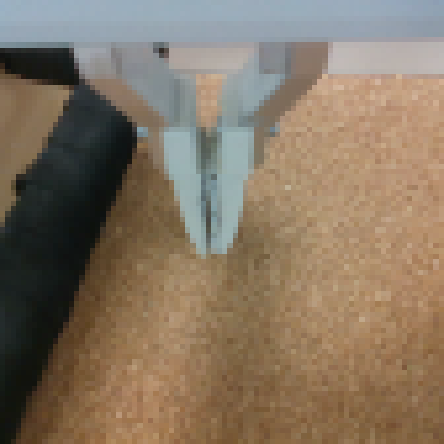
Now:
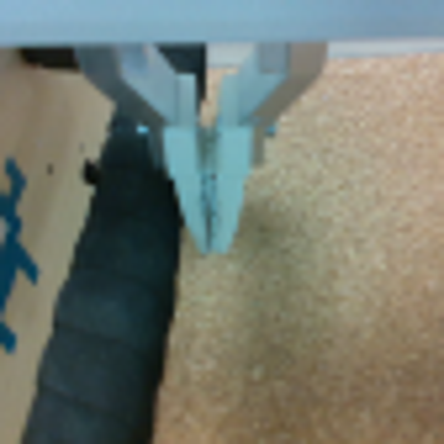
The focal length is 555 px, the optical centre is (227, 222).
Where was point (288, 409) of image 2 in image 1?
[153, 403]
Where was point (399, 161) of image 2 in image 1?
[321, 181]
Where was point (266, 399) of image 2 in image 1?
[138, 391]
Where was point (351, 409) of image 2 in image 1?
[209, 410]
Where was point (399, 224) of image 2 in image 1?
[303, 243]
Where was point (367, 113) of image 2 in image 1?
[305, 131]
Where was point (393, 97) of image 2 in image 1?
[334, 117]
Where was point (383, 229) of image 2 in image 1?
[287, 246]
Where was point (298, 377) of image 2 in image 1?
[171, 376]
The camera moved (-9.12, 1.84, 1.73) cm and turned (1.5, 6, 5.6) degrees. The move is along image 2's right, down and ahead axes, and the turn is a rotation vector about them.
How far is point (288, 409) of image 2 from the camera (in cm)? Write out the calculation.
Match in image 1: (153, 403)
Lens distortion: small
Without the rotation = (153, 403) rotated by (-1.5, -6, -5.6) degrees = (111, 432)
Disparity in x = 111 - 288 = -177 px
Pixels from centre = 111 - 227 = -116 px
Depth = (focal length · move right - pixels from centre · move ahead) / disparity = (555 · (-9.12) - (-116) · 1.73) / (-177) = (-5061.6 - (-200.68)) / (-177) = -4860.92 / (-177) = 27.5 cm
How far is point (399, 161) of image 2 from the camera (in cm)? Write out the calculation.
Match in image 1: (321, 181)
Lens distortion: small
Without the rotation = (321, 181) rotated by (-1.5, -6, -5.6) degrees = (258, 190)
Disparity in x = 258 - 399 = -141 px
Pixels from centre = 258 - 227 = 31 px
Depth = (focal length · move right - pixels from centre · move ahead) / disparity = (555 · (-9.12) - 31 · 1.73) / (-141) = (-5061.6 - 53.63) / (-141) = -5115.23 / (-141) = 36.3 cm
